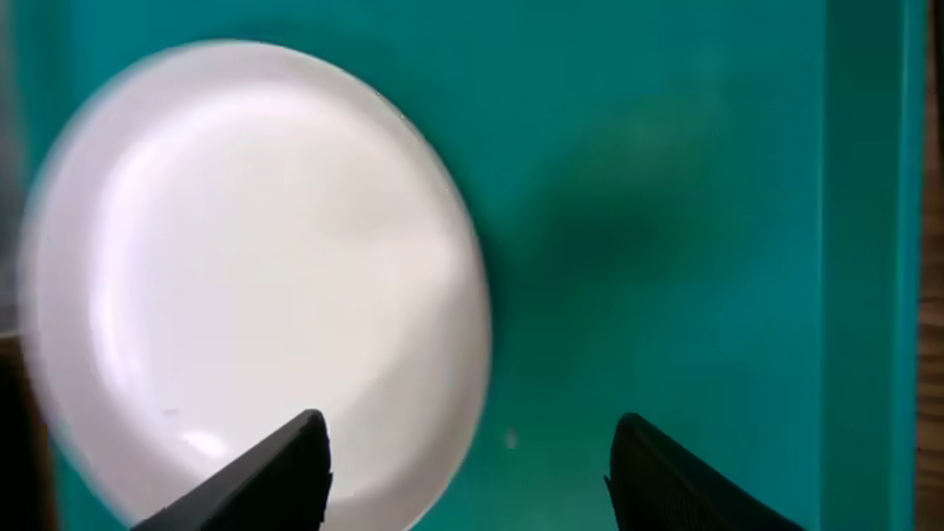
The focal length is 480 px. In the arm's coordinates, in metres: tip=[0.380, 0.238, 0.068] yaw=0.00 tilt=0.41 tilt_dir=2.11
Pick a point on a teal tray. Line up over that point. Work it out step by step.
Teal tray: at (676, 139)
Spot straight below the gripper: (514, 347)
Error right in the image ≈ 0.050 m
Error up in the image ≈ 0.070 m
Image right, in the arm's axes = (cos(yaw), sin(yaw)) = (cos(0.00), sin(0.00)) = (1.000, 0.000)
Image up, in the arm's axes = (-sin(yaw), cos(yaw)) = (0.000, 1.000)
Move = error right * image right + error up * image up = 0.050 * (1.000, 0.000) + 0.070 * (0.000, 1.000) = (0.050, 0.070) m
Goal = tip + move = (0.380, 0.238) + (0.050, 0.070) = (0.430, 0.308) m
Length of the move = sqrt(0.050^2 + 0.070^2) = 0.086 m
Lined up to begin with (within 0.02 m)? 0.086 >= 0.02, so no
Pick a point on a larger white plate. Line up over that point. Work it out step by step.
Larger white plate: at (254, 286)
Spot straight below the gripper: (514, 347)
Error right in the image ≈ -0.100 m
Error up in the image ≈ 0.018 m
Image right, in the arm's axes = (cos(yaw), sin(yaw)) = (cos(0.00), sin(0.00)) = (1.000, 0.000)
Image up, in the arm's axes = (-sin(yaw), cos(yaw)) = (0.000, 1.000)
Move = error right * image right + error up * image up = -0.100 * (1.000, 0.000) + 0.018 * (0.000, 1.000) = (-0.100, 0.018) m
Goal = tip + move = (0.380, 0.238) + (-0.100, 0.018) = (0.280, 0.256) m
Length of the move = sqrt((-0.100)^2 + 0.018^2) = 0.102 m
Lined up to begin with (within 0.02 m)? 0.102 >= 0.02, so no
